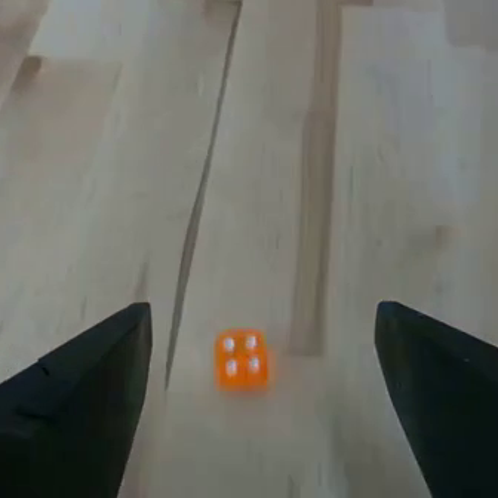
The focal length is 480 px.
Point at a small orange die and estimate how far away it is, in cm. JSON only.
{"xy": [240, 350], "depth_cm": 13.6}
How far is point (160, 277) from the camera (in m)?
0.154
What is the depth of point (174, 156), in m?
0.175
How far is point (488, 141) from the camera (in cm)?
17.3
